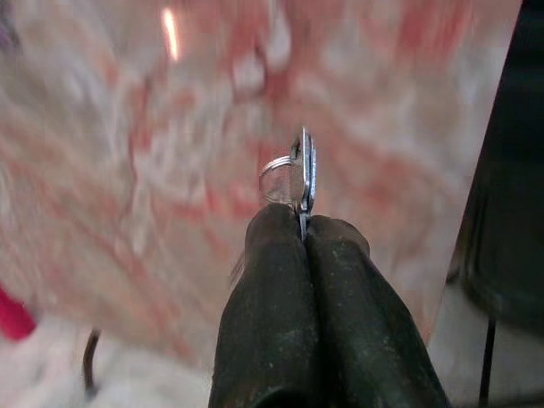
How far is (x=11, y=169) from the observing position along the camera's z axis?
1.672 feet

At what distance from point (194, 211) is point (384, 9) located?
0.26 meters

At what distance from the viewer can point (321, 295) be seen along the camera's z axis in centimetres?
6.4

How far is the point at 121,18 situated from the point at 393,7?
0.21 metres

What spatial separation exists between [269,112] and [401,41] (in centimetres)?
10.7

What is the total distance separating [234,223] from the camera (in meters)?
0.37

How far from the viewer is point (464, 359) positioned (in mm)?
838

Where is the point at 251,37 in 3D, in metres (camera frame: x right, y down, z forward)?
(-0.015, -0.117, 0.254)

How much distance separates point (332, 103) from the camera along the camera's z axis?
0.842 ft

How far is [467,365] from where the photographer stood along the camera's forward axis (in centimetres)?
84.7

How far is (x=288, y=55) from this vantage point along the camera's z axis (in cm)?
25.1

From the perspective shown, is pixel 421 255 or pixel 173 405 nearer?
pixel 421 255

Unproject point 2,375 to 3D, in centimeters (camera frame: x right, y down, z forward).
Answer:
(-67.9, 43.2, 91.4)

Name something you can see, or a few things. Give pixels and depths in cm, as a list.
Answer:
- marble board (148, 169): 38.2 cm

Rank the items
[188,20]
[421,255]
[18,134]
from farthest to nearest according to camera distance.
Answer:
[18,134] → [421,255] → [188,20]

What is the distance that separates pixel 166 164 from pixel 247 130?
0.11 metres

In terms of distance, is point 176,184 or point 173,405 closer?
point 176,184

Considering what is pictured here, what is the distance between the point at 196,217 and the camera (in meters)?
0.39
